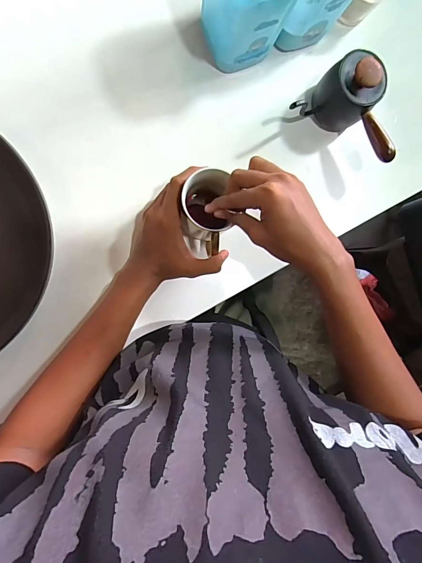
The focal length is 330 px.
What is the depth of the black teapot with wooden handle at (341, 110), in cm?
45.5
